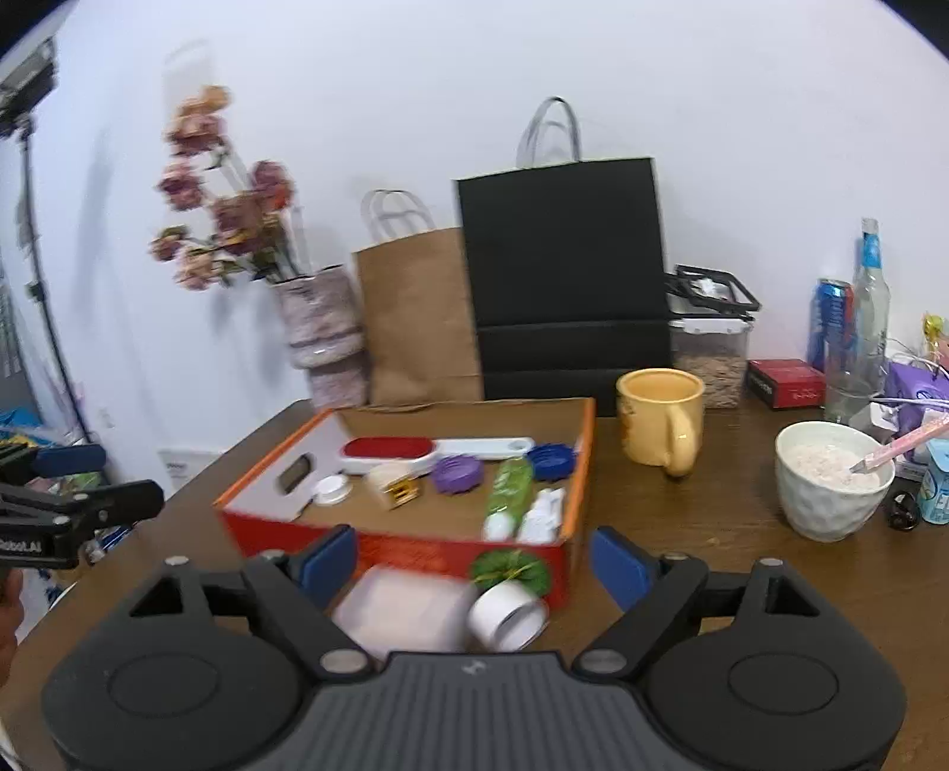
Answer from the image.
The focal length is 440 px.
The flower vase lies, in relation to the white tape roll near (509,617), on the left side of it in the image.
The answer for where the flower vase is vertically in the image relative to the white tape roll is up.
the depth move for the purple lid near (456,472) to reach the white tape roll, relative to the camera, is closer
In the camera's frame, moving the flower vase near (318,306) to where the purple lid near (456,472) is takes 9 inches to the right, 9 inches down and 7 inches back.
